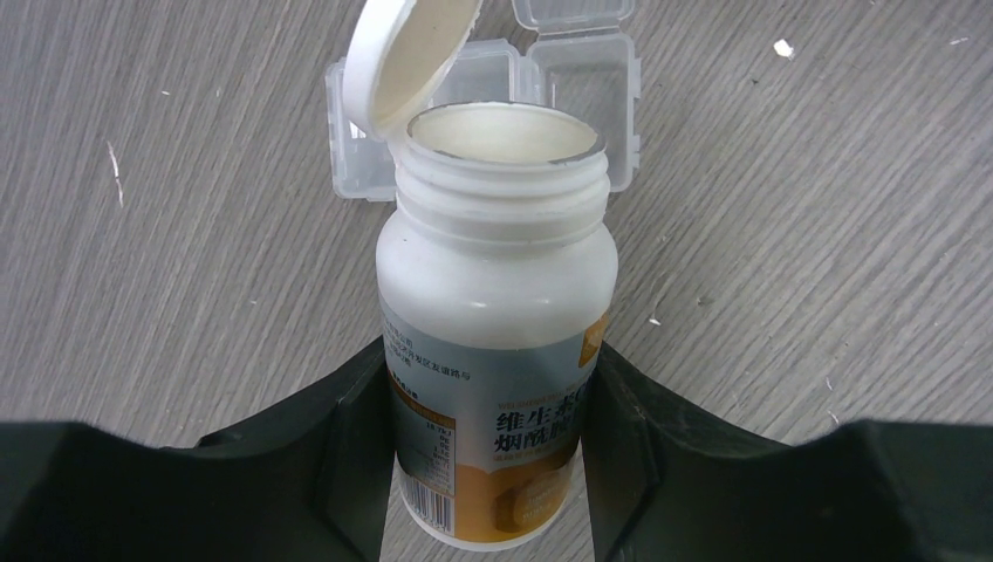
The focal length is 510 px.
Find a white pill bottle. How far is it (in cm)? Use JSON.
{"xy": [494, 251], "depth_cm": 8.4}
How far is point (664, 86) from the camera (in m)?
0.141
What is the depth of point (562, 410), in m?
0.104
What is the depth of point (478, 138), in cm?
9.5
